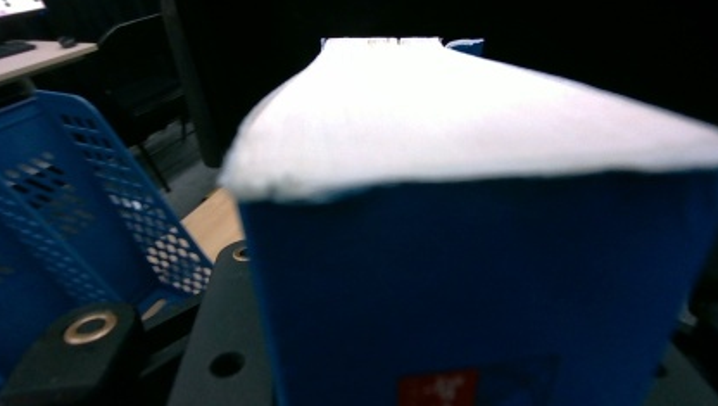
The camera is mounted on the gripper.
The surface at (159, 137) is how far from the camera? 242.0 cm
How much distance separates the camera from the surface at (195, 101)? 147.8 cm
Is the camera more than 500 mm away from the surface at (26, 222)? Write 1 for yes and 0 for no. 0
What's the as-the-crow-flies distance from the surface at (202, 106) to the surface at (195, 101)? 3.9 cm
